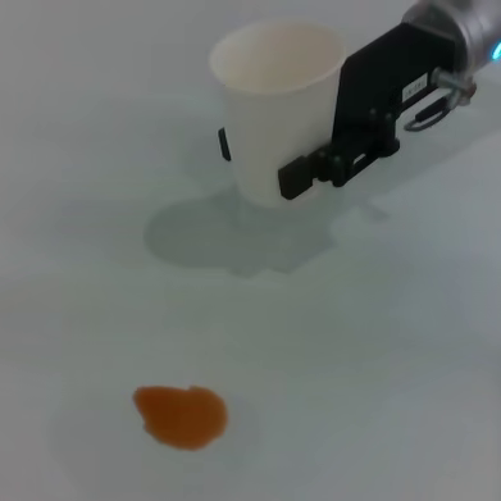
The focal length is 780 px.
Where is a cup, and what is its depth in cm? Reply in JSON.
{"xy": [274, 69], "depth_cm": 44.7}
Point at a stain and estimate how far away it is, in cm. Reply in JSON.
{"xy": [183, 419], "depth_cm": 40.9}
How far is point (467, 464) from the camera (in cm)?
40.0
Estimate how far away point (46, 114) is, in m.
0.62
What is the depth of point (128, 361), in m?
0.43
